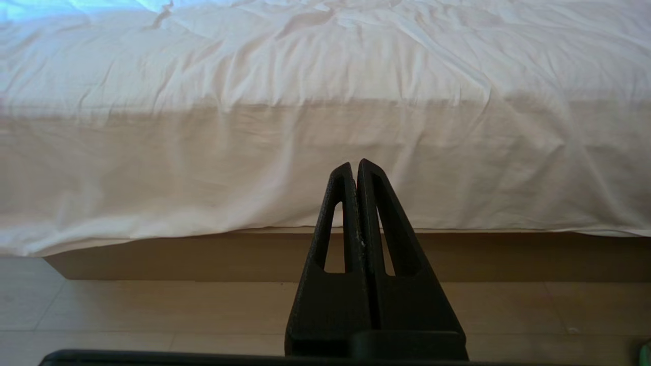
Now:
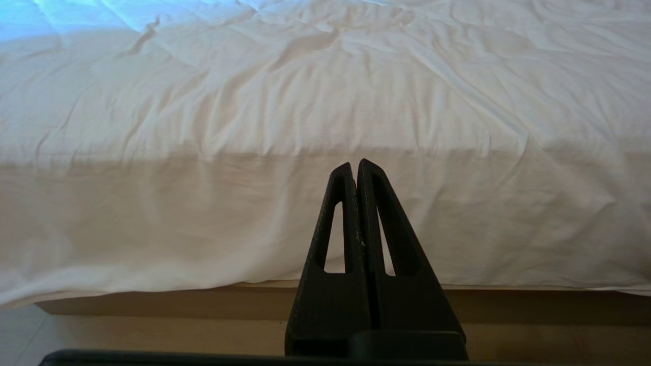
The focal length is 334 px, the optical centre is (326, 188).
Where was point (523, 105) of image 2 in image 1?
[488, 65]
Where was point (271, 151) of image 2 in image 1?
[280, 102]
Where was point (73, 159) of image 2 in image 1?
[111, 111]
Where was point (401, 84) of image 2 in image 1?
[388, 49]
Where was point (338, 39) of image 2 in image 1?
[334, 17]
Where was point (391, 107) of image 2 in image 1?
[379, 66]
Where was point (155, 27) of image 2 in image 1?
[170, 8]
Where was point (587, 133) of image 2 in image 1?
[540, 86]
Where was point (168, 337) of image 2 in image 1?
[178, 298]
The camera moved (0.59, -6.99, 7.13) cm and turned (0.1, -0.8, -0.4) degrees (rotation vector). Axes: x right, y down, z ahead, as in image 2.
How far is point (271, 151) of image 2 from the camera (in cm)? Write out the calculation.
Match in image 1: (280, 102)
Lens distortion: small
Corrected for the turn = (280, 102) rotated by (-0.1, 0.8, 0.4) degrees = (285, 102)
Shift in y = 102 - 151 = -49 px
Pixels from centre = 102 - 188 = -86 px
Depth = (focal length * move down - pixels from centre * move ahead) / shift = (334 * (-6.99) - (-86) * 7.13) / (-49) = (-2334.66 - (-613.18)) / (-49) = -1721.48 / (-49) = 35.1 cm
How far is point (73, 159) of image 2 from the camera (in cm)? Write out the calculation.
Match in image 1: (111, 111)
Lens distortion: small
Corrected for the turn = (111, 111) rotated by (-0.1, 0.8, 0.4) degrees = (118, 111)
Shift in y = 111 - 159 = -48 px
Pixels from centre = 111 - 188 = -77 px
Depth = (focal length * move down - pixels from centre * move ahead) / shift = (334 * (-6.99) - (-77) * 7.13) / (-48) = (-2334.66 - (-549.01)) / (-48) = -1785.65 / (-48) = 37.2 cm
